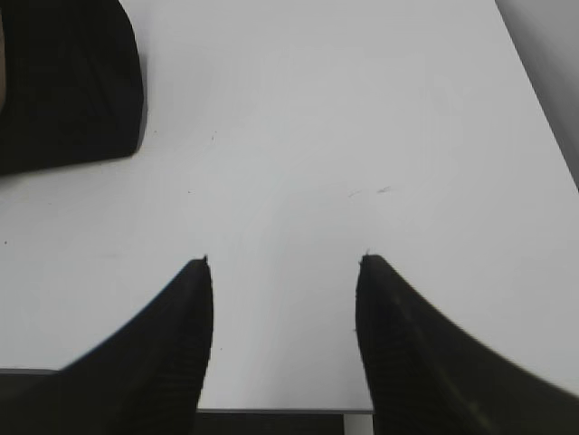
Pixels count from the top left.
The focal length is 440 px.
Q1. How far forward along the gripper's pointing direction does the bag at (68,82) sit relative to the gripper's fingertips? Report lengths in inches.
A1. 10.3

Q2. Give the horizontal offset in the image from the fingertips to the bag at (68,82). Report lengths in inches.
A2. 6.5 left

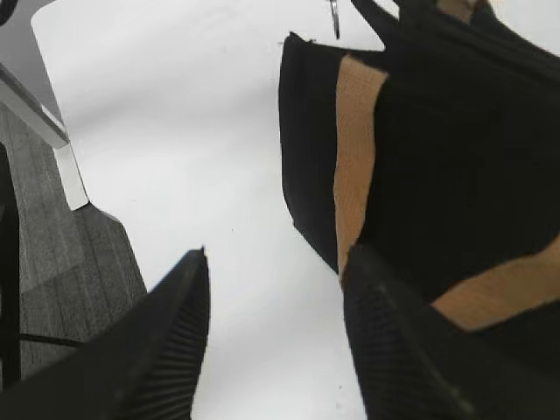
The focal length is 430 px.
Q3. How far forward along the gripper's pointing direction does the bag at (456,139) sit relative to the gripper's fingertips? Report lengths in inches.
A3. 4.2

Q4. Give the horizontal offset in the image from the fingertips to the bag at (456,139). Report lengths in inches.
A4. 3.6 right

